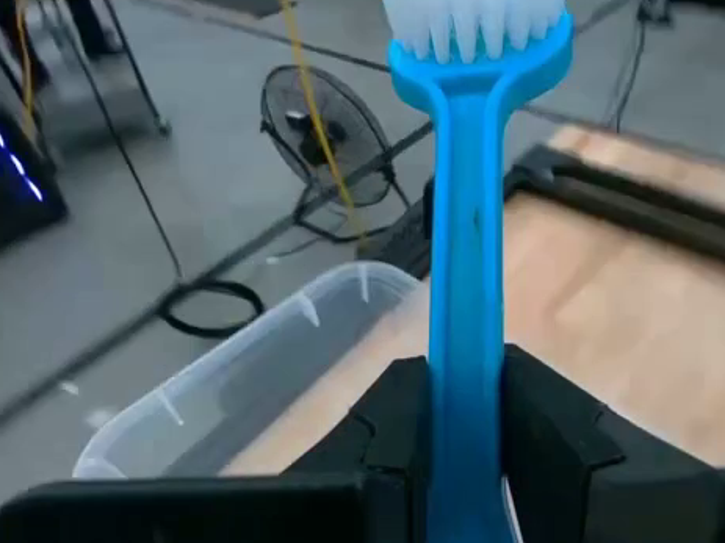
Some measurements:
Looking through the camera, the spot at (636, 96) is about 88.6 in away.
The spot at (315, 58) and the thin light-blue long-handled brush at (468, 224) are 137.3 in apart.
Of the spot at (605, 74) and the thin light-blue long-handled brush at (468, 224), the more distant from the viewpoint is the spot at (605, 74).
The 3D distance between the spot at (60, 309) and the spot at (660, 324) comes to 77.9 in.
The distance from the spot at (616, 431) to the spot at (462, 32) is 3.5 in.
A straight line from the spot at (605, 74) to the spot at (636, 96) would be 12.1 in long.
From the lens, the spot at (462, 32) is about 4.3 in away.
The camera depth at the spot at (60, 309) is 74.2 in.
